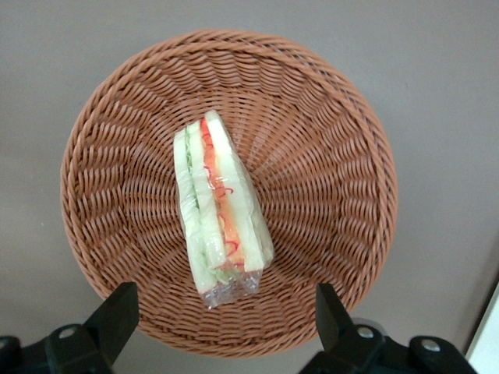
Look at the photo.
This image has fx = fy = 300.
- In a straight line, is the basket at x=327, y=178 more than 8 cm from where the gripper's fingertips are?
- yep
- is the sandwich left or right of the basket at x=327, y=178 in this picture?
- left
